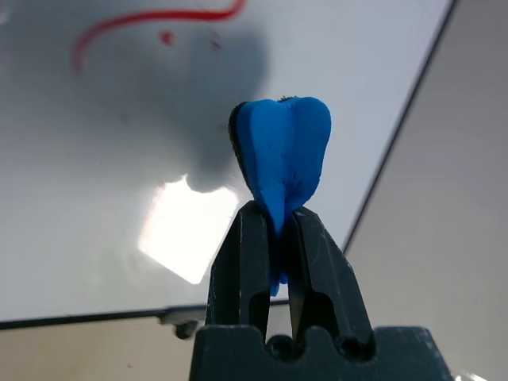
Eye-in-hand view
Planning a pinch grasp on the bright blue eraser block at 284,155: how wide is it, in millimetres?
I'd estimate 30 mm.
How far off is the bright blue eraser block at 284,155 from whoever took this picture, in millimetres?
Depth: 110 mm.
